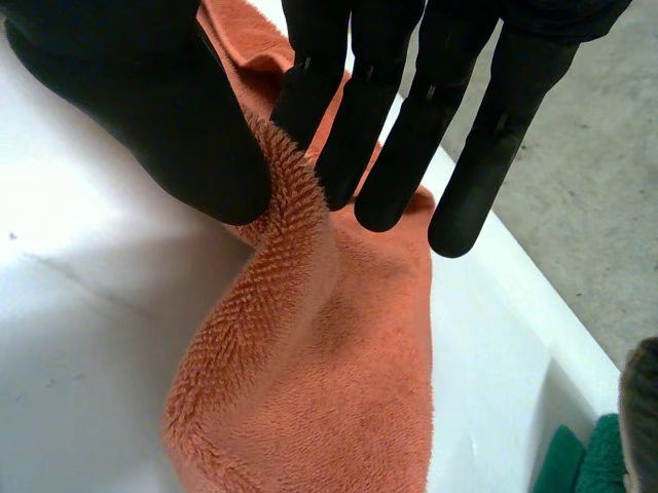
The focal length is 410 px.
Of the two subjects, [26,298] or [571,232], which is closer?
[26,298]

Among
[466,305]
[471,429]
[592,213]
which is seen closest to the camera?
[471,429]

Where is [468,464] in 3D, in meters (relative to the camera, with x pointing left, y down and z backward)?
(-0.071, 0.110, -0.199)

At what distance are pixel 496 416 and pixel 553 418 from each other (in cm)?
7.6

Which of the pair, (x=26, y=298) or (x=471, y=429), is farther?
(x=471, y=429)

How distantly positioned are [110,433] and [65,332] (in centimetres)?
3.1

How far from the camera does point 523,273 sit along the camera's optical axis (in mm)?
428

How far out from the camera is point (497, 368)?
272 mm

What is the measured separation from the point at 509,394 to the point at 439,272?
0.305 ft

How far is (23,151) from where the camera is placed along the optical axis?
129mm

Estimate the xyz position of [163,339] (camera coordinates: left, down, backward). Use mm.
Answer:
(50, 30, -126)

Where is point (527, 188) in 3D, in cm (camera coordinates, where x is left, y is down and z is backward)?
(-23.4, -6.3, -46.6)

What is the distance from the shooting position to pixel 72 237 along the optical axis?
125mm

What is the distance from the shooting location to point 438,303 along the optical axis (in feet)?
0.892

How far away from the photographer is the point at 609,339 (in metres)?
0.464

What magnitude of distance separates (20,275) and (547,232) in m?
0.495

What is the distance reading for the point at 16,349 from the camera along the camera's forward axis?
0.341 ft

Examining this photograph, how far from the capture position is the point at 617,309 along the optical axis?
44.8 cm

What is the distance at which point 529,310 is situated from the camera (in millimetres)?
375

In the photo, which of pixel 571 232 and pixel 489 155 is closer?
pixel 489 155

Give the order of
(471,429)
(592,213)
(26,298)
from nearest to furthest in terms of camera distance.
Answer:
(26,298), (471,429), (592,213)

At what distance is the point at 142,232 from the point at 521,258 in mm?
426

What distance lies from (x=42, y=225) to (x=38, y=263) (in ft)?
0.042
